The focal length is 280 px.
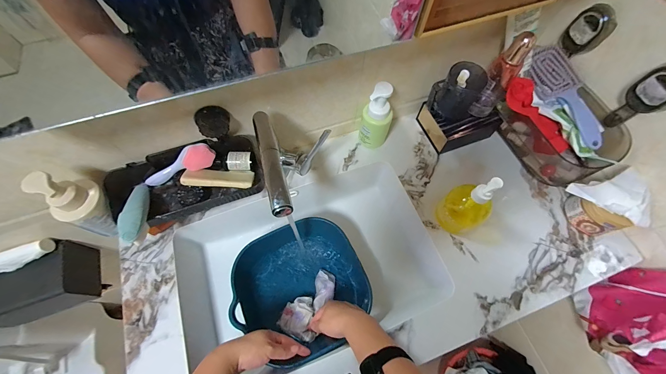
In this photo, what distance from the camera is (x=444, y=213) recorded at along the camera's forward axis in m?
0.563

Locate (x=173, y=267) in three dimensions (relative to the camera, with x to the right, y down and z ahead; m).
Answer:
(-0.323, 0.162, 0.567)

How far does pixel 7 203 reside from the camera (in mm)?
519

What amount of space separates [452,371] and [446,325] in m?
0.830

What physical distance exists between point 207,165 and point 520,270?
0.663 meters

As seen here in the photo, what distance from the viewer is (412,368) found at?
35.3cm

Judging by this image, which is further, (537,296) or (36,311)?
(36,311)

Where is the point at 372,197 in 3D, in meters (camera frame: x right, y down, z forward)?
(0.101, 0.026, 0.720)

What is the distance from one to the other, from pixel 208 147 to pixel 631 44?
79.3 centimetres

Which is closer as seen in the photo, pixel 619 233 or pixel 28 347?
pixel 619 233

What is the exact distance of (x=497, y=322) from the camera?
1.740 ft

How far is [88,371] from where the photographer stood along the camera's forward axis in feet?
3.669

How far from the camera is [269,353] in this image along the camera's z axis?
1.472 feet

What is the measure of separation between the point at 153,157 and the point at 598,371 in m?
1.381

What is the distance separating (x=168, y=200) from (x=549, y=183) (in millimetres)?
793

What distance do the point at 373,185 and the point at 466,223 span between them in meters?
0.246

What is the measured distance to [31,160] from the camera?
45.2 cm

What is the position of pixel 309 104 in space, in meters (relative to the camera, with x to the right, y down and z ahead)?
(-0.048, -0.169, 0.571)

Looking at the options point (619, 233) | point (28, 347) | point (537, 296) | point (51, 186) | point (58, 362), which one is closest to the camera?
point (51, 186)

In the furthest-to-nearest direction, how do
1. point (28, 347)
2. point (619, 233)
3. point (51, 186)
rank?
point (28, 347)
point (619, 233)
point (51, 186)

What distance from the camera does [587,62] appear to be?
1.869ft

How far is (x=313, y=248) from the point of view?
0.653 metres
